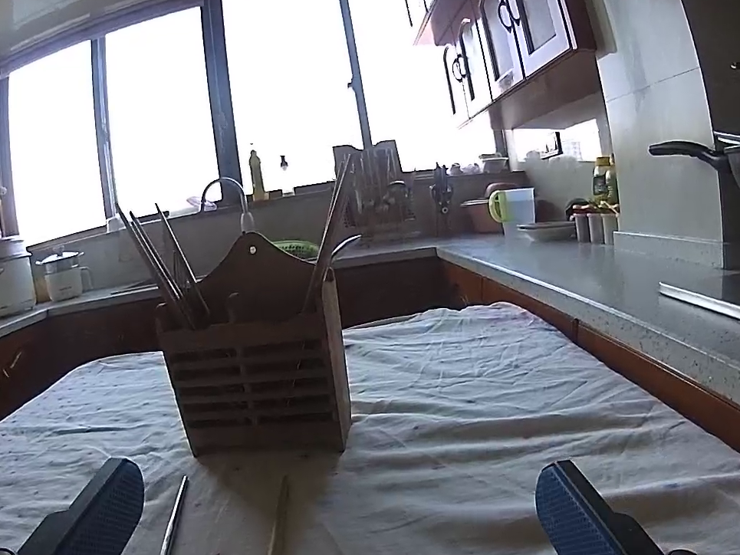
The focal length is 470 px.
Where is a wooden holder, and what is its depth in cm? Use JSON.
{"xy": [260, 378], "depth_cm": 37.4}
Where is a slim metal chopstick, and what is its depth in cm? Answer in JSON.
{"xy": [171, 530], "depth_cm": 28.4}
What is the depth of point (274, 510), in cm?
30.5
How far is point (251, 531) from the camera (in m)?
0.28
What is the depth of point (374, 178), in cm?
176.5
